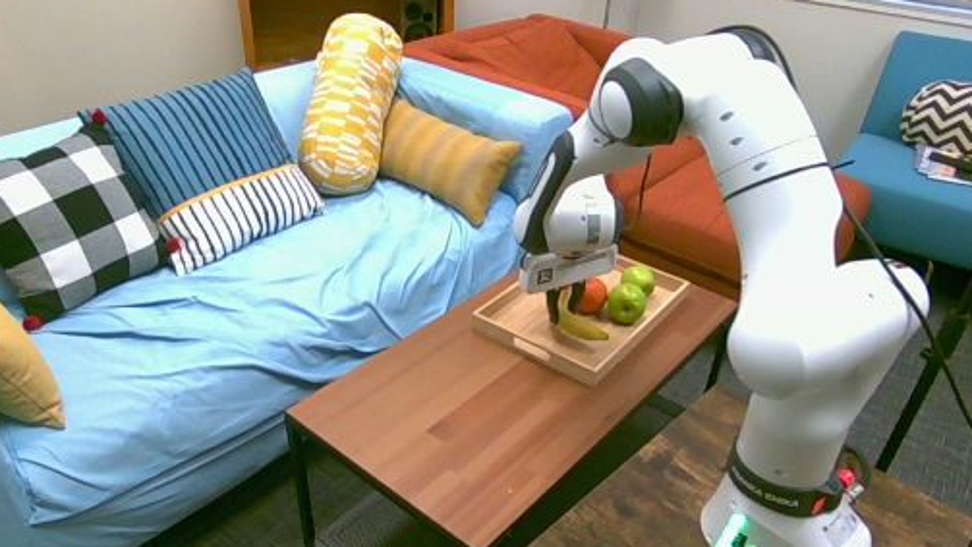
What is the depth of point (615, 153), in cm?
107.1
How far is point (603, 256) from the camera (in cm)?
144.7
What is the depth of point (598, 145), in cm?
107.7
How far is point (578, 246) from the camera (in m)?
1.257
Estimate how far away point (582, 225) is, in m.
1.238
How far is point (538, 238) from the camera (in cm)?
123.2
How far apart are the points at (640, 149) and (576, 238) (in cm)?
21.8
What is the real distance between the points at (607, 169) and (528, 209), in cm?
17.6
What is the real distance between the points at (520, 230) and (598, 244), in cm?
13.0
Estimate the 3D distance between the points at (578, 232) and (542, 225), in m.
0.069
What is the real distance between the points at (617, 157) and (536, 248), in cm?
22.3
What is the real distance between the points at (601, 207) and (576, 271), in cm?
21.2
